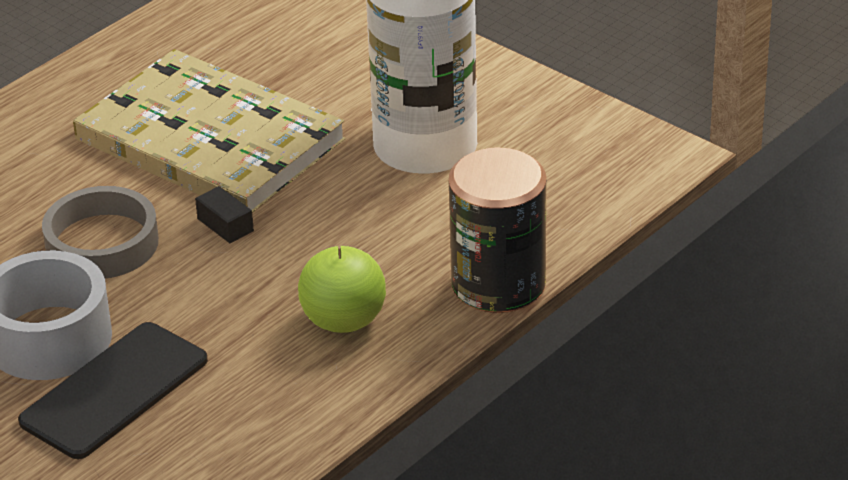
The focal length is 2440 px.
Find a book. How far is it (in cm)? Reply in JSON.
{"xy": [209, 129], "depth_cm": 205.5}
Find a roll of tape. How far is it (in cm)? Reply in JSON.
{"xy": [60, 336], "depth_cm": 181.8}
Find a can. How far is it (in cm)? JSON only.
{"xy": [497, 229], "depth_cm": 183.1}
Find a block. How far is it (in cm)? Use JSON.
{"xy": [224, 214], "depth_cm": 195.5}
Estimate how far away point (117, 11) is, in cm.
389.5
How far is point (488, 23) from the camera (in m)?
3.839
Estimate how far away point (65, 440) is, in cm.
177.5
